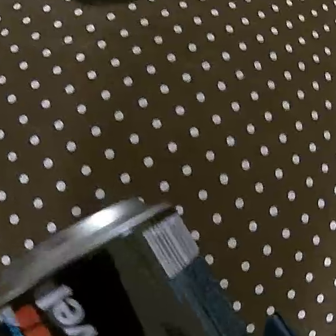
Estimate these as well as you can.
Query: How far into the scene is the brown polka-dot tablecloth at (307, 129), counting from the camera? I need it in m.
Result: 0.159 metres
Query: Report the depth value at the spot at pixel (299, 126). I need it in m.
Result: 0.161 metres
Query: Check whether the distance from the camera to the spot at pixel (81, 310) is below 0.03 metres.
Result: Nope
Query: How far does the spot at pixel (83, 198) lie from the point of view of this shot? I need it in m.
Result: 0.138 metres
Query: How far apart are the spot at pixel (54, 145) and the brown polka-dot tablecloth at (307, 129) in real space, point to point? I need it in m.
Result: 0.116 metres
Query: How much distance lies between the spot at pixel (175, 94) and the spot at pixel (242, 37), point to point? I need it in m.
Result: 0.050 metres
Query: depth of the spot at pixel (277, 300)
I need it in m.
Result: 0.139 metres
